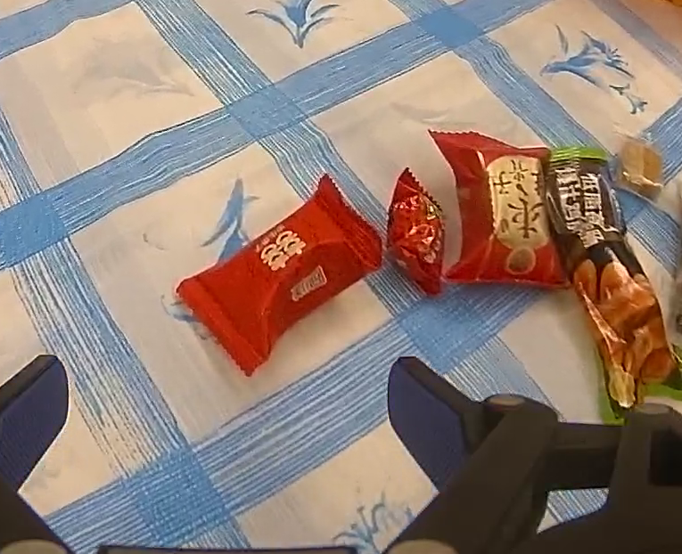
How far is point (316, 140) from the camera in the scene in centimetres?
27.8

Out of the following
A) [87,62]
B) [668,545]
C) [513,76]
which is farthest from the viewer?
[513,76]

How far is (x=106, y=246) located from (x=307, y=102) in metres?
0.110

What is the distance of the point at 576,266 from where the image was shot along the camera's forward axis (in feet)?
0.804

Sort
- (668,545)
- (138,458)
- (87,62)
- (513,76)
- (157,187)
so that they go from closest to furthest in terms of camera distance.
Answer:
(668,545) → (138,458) → (157,187) → (87,62) → (513,76)

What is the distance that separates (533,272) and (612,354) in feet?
0.142

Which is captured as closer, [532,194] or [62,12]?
[532,194]

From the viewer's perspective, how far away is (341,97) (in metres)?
0.291

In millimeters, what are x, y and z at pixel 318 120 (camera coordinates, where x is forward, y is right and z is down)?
(284, -9, -68)

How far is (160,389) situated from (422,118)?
0.164 metres

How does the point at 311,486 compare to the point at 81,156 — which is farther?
the point at 81,156

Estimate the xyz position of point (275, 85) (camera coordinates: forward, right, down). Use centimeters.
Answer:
(29.1, -2.9, -8.6)

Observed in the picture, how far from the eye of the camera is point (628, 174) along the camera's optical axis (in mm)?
274

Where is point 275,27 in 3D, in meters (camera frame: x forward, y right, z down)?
(0.311, -0.030, -0.123)

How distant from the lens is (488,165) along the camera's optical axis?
0.787 feet

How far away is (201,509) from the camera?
202mm

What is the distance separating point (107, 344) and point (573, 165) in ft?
0.640

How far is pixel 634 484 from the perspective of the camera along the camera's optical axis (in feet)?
0.248

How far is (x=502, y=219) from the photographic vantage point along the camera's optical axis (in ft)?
0.771

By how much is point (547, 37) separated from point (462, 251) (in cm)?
15.9

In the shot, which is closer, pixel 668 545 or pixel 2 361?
pixel 668 545

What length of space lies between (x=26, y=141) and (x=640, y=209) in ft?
0.910

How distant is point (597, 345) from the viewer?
0.237 m
